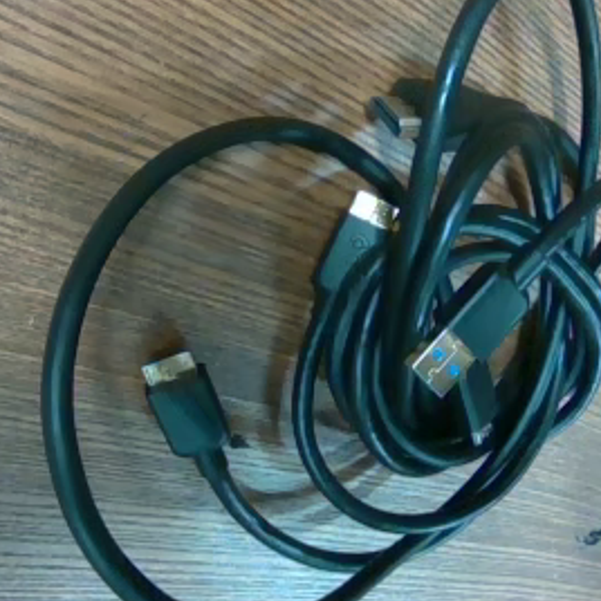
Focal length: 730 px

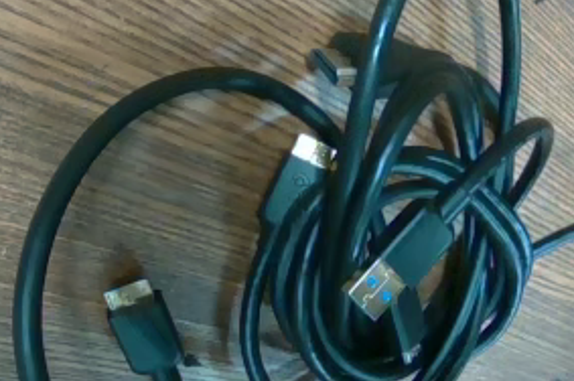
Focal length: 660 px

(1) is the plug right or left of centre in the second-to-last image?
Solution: left
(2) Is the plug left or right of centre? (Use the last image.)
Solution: left
